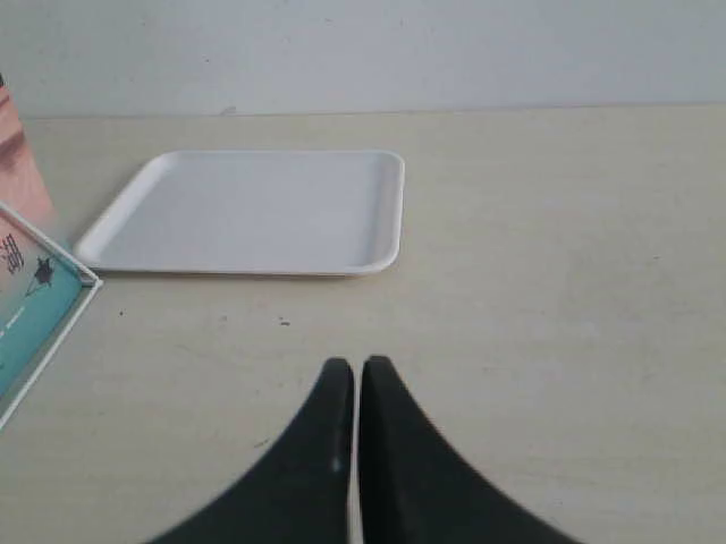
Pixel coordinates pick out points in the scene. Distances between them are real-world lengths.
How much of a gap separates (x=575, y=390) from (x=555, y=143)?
32.3 cm

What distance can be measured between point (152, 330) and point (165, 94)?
0.397m

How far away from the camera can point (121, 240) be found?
475 millimetres

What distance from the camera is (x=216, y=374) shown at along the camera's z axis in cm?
35.6

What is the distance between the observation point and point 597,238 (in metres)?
0.445

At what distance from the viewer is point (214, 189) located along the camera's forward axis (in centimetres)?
53.6

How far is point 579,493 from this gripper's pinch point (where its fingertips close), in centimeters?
21.5

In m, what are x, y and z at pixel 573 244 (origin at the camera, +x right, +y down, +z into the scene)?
(0.167, -0.004, 0.442)

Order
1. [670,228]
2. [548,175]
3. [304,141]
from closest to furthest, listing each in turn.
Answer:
[670,228] → [548,175] → [304,141]

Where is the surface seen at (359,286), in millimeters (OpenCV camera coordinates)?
(-2, 28, 416)

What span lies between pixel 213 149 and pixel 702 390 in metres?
0.499

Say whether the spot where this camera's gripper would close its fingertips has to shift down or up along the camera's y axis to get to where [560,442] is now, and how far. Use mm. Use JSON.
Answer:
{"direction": "down", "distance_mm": 73}

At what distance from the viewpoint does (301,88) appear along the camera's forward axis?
0.666m

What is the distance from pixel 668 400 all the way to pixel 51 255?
40.2cm

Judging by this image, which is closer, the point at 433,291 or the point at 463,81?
the point at 433,291

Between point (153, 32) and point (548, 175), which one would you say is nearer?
point (548, 175)

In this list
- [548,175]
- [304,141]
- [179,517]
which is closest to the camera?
[179,517]

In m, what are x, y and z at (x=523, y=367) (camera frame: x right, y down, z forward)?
(0.100, 0.073, 0.346)

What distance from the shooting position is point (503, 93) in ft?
2.125

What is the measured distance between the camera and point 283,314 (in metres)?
0.396

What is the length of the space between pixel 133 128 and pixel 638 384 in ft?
1.949

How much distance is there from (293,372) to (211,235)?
0.565 ft

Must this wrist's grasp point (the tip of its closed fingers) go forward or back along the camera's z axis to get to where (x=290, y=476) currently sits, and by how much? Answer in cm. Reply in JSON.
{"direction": "back", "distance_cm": 4.7}

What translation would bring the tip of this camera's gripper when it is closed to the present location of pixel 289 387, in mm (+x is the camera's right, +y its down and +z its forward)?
(-43, 53, 224)

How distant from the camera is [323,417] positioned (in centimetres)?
8.9

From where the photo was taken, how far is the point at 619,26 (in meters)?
0.592

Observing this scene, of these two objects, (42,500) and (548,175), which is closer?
(42,500)
